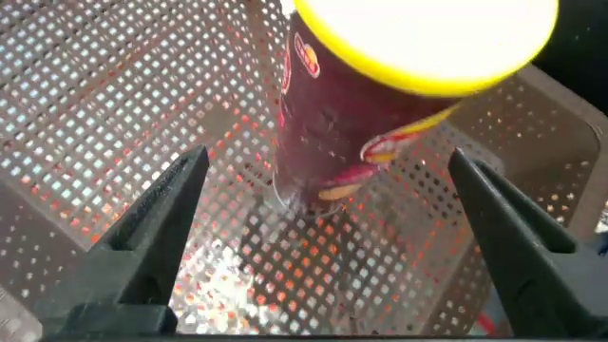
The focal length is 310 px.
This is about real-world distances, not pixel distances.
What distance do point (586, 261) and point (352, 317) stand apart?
7.94 inches

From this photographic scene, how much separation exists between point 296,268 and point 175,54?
0.730 ft

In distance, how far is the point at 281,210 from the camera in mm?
269

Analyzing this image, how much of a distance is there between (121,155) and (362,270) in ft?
0.74

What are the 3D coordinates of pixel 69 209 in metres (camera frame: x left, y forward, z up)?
(0.183, 0.246, -0.027)

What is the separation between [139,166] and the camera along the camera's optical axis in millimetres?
265

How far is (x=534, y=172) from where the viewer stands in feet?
0.90

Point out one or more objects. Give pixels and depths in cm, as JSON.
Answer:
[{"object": "chips can", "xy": [351, 123], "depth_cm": 10.4}]

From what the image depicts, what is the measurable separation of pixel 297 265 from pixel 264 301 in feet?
0.12

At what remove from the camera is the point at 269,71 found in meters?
0.30

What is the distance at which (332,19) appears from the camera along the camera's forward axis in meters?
0.08

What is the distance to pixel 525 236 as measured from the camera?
0.08m

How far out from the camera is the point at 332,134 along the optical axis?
0.12m

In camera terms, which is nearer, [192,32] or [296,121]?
[296,121]

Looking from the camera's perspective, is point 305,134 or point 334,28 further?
point 305,134

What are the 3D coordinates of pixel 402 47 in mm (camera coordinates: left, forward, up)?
(-24, 76, 31)

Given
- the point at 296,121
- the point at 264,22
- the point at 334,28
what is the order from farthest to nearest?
the point at 264,22 → the point at 296,121 → the point at 334,28

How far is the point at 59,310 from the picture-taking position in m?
0.06
